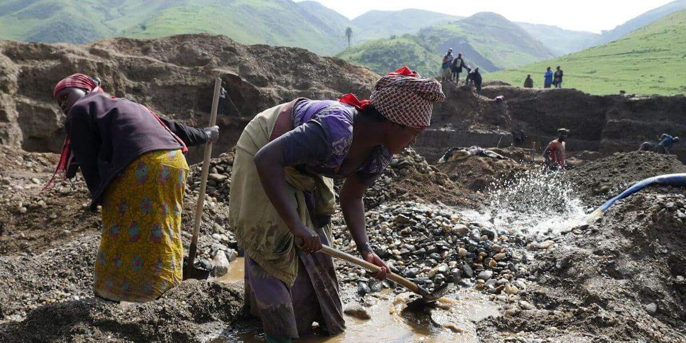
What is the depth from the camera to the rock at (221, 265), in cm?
455.9
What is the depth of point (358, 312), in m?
3.44
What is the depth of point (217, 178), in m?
6.68
